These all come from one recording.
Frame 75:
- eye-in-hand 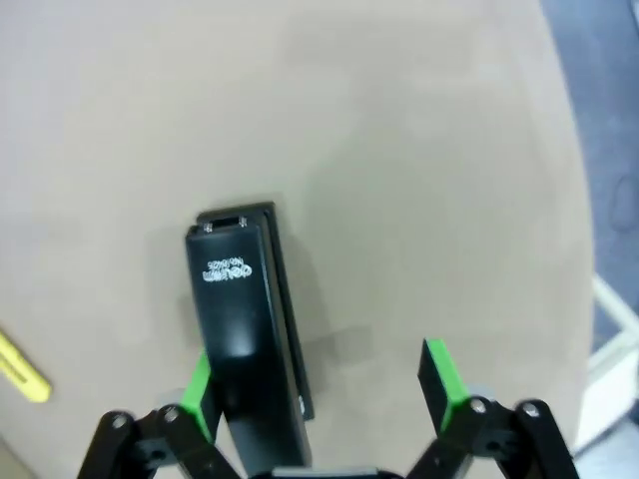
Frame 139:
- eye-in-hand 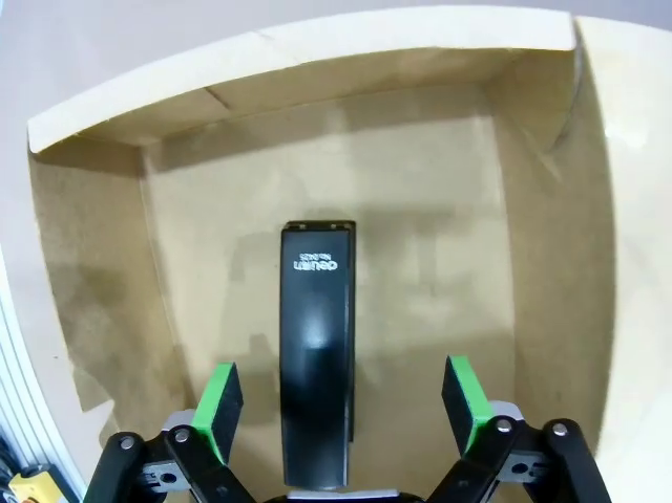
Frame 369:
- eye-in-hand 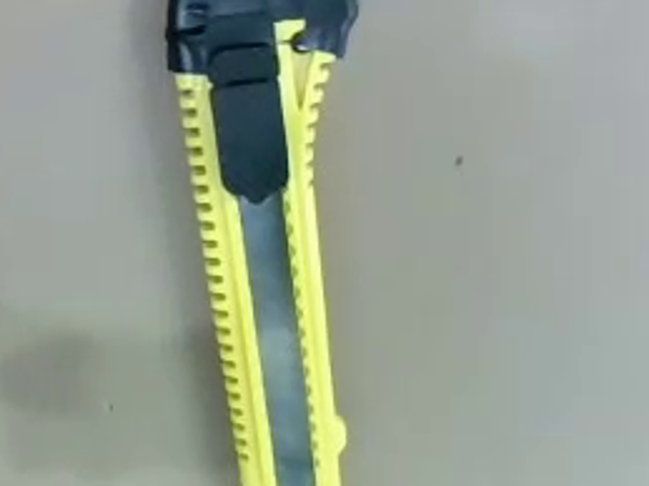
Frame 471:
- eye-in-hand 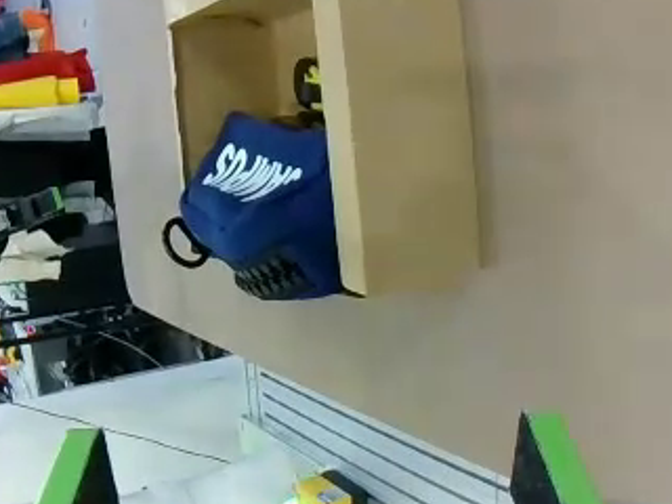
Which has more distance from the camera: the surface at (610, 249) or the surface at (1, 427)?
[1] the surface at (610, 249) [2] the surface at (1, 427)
2
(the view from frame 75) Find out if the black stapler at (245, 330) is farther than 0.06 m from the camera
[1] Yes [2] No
1
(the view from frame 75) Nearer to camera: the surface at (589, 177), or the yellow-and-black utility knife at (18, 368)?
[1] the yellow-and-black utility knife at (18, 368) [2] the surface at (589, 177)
1
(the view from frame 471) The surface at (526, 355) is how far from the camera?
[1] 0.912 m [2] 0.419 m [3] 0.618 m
2
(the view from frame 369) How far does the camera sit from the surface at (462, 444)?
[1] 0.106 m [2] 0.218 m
2
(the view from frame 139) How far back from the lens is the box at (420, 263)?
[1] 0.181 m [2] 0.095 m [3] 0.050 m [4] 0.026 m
1
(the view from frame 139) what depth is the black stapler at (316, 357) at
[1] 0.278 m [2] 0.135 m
2
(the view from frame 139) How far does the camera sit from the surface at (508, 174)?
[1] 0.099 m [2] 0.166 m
2
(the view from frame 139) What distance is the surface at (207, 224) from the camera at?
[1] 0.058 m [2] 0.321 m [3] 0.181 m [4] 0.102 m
3
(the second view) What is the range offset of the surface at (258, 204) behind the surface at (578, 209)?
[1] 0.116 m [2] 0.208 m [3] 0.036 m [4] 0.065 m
4
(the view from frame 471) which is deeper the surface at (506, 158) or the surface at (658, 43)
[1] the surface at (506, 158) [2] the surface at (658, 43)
1
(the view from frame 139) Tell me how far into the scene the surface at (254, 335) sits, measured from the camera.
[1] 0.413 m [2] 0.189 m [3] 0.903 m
2
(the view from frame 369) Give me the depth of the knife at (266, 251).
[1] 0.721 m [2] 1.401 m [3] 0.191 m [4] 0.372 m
3
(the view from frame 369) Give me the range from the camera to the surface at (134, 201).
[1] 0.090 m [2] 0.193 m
2
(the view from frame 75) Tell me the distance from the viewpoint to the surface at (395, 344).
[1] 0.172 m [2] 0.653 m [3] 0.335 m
1
